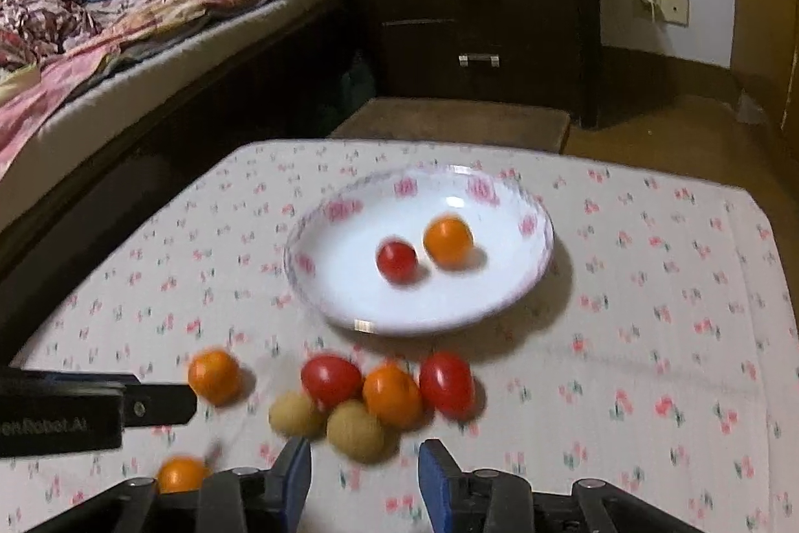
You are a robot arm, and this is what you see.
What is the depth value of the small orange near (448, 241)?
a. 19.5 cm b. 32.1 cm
b. 32.1 cm

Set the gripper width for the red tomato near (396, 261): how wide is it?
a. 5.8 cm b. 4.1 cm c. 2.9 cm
c. 2.9 cm

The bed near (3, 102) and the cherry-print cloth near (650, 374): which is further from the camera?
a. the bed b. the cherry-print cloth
a. the bed

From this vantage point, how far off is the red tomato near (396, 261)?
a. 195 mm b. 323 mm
b. 323 mm

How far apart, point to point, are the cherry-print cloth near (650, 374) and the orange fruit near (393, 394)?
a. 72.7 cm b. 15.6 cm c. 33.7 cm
b. 15.6 cm

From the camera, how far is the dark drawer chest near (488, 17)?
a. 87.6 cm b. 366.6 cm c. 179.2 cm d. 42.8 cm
a. 87.6 cm

